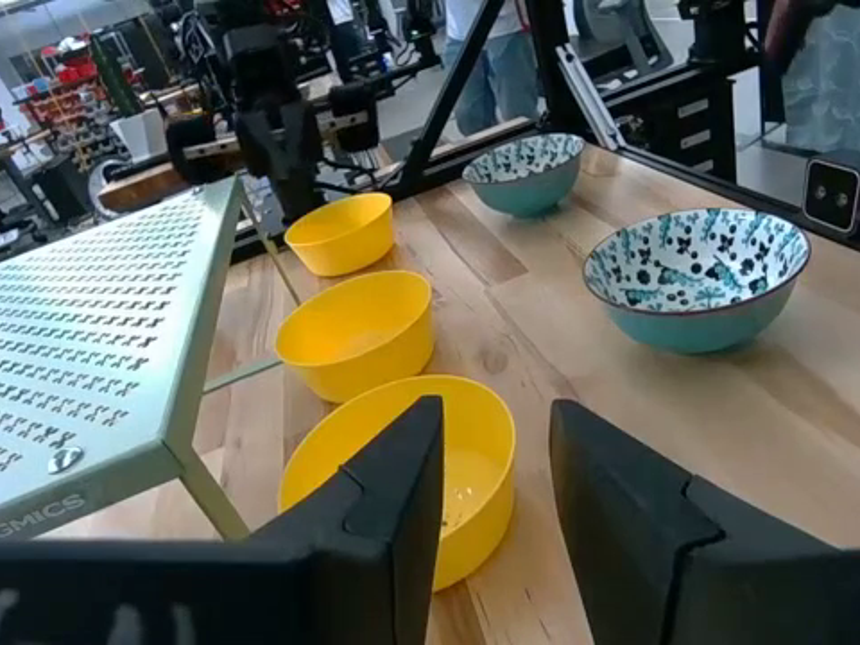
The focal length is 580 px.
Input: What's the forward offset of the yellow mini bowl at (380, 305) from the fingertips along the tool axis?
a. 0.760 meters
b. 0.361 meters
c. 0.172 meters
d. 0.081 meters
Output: b
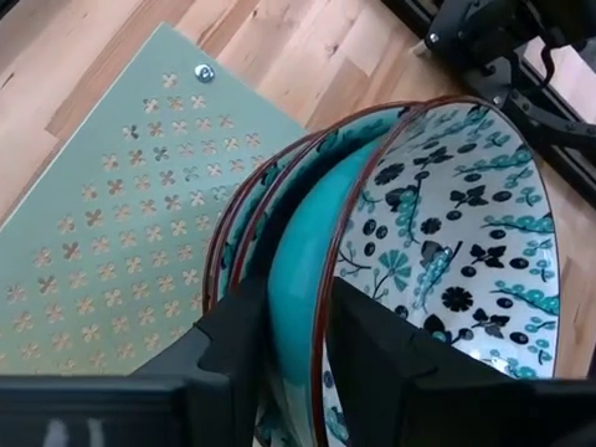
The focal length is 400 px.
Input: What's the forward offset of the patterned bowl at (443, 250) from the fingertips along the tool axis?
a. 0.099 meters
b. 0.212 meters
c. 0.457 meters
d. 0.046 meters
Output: d
